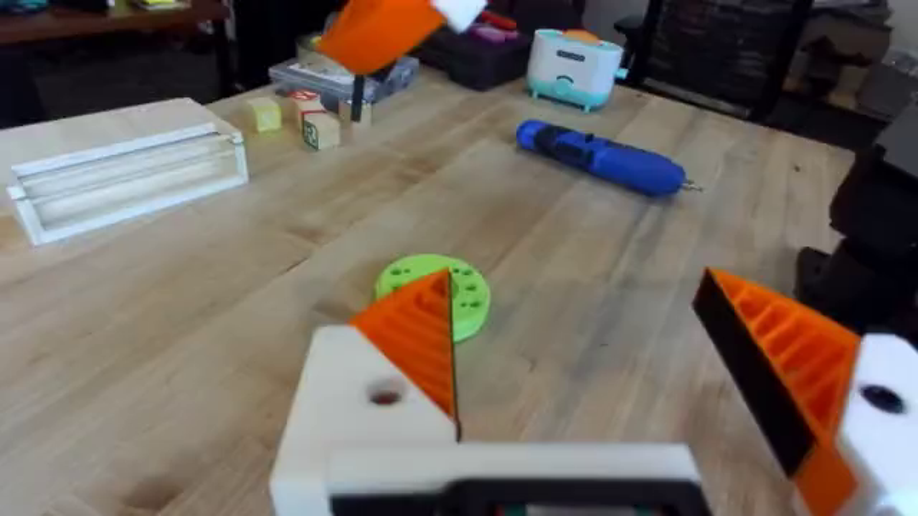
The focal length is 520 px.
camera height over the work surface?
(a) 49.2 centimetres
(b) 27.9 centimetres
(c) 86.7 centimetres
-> b
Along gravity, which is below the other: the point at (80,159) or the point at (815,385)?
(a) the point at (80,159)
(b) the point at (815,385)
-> a
